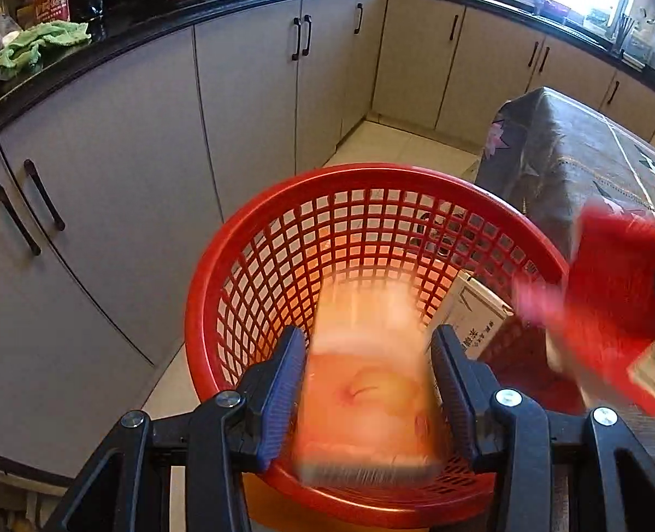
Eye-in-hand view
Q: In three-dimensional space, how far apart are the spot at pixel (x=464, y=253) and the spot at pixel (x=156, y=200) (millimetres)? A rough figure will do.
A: about 577 millimeters
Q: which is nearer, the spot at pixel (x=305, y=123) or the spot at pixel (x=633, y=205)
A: the spot at pixel (x=633, y=205)
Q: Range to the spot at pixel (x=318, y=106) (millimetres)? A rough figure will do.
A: about 1087 millimeters
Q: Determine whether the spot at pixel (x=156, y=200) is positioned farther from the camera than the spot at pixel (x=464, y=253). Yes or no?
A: yes
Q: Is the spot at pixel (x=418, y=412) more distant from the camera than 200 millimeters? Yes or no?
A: no
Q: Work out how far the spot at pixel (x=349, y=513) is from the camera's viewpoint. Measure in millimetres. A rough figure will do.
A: about 92 millimeters
